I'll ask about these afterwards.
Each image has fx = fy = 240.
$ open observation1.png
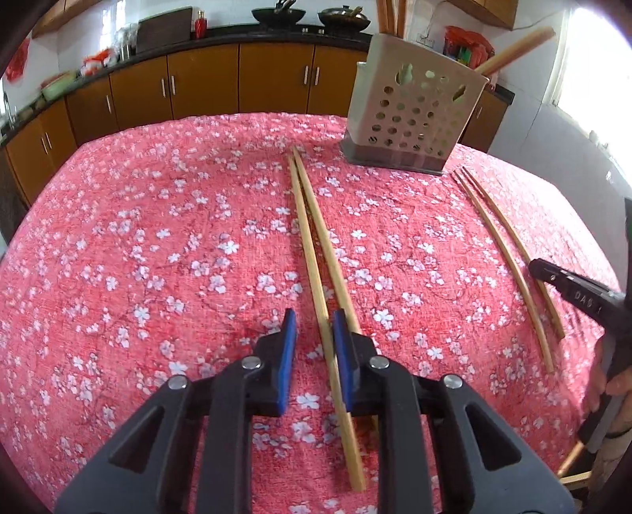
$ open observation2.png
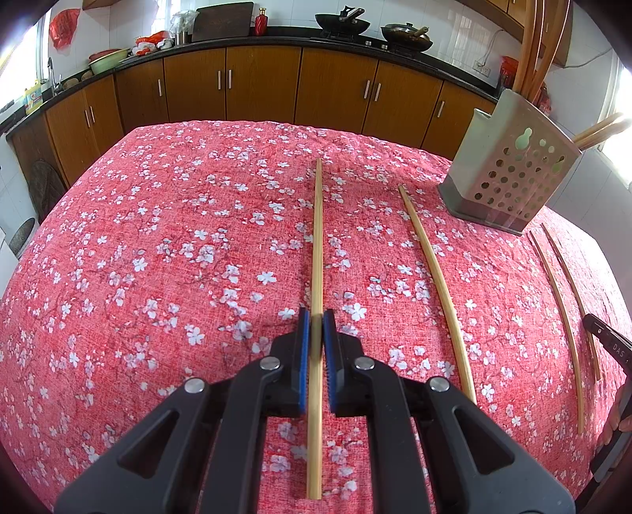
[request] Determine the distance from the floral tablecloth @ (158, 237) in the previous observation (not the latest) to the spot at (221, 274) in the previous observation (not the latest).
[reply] About 0.065 m apart.
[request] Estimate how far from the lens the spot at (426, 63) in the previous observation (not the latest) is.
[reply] The spot at (426, 63) in the previous observation (not the latest) sits about 0.152 m away.
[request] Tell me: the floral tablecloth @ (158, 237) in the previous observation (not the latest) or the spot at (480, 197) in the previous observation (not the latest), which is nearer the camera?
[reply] The floral tablecloth @ (158, 237) in the previous observation (not the latest) is closer to the camera.
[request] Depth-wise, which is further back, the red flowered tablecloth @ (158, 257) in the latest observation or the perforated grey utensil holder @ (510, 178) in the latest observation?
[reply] The perforated grey utensil holder is further.
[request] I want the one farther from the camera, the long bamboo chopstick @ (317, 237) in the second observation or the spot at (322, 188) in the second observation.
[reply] The farther one is the spot at (322, 188) in the second observation.
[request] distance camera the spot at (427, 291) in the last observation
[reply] Somewhere near 0.157 m.
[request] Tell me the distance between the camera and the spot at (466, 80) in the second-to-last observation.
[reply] I'd estimate 0.161 m.
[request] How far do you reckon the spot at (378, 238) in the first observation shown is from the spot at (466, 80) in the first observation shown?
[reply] The distance is about 0.198 m.
